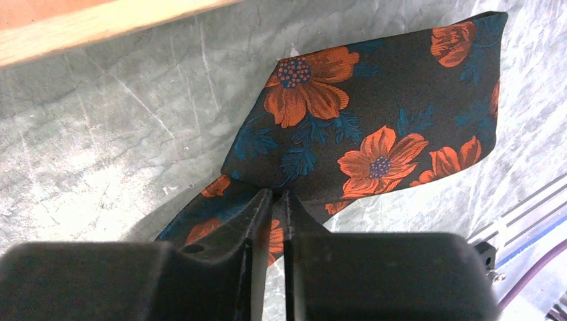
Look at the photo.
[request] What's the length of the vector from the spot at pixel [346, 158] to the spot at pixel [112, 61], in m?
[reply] 0.108 m
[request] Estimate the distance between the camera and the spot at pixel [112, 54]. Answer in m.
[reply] 0.107 m
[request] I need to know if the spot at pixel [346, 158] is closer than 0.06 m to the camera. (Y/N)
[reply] N
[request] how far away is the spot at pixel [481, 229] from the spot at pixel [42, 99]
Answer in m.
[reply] 0.320 m
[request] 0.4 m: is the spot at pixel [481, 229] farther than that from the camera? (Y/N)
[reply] N
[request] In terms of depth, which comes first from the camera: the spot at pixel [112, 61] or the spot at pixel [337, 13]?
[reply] the spot at pixel [112, 61]
